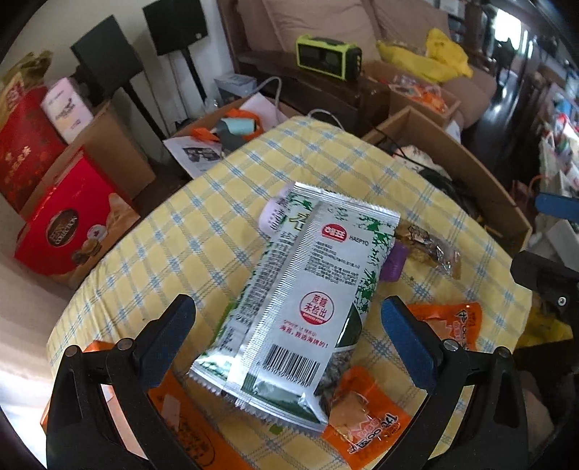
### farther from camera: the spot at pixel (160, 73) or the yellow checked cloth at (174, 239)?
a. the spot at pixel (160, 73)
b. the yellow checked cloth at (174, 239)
a

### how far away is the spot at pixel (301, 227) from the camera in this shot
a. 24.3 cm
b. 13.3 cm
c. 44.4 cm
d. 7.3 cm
b

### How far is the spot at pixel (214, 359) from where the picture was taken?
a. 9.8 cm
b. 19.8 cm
a

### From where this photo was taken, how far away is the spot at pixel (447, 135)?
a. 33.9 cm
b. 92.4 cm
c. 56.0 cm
a

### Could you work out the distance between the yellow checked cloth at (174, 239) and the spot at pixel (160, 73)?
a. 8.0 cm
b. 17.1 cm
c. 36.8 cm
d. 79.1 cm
d

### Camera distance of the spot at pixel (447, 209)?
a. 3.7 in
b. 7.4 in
b

